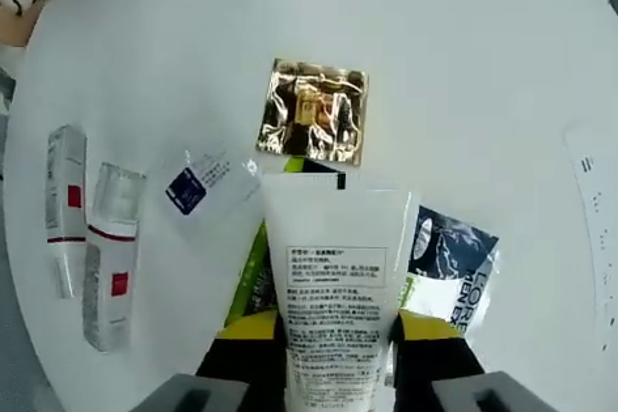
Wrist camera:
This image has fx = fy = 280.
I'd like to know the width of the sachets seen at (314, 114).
Looks like 65 millimeters.
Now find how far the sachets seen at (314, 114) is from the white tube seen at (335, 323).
That's roughly 123 millimeters.
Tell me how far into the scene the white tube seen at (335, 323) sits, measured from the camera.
Looks like 97 millimeters.
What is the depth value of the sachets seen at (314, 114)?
I'd say 168 millimeters.
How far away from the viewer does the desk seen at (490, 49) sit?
It's 196 millimeters away.
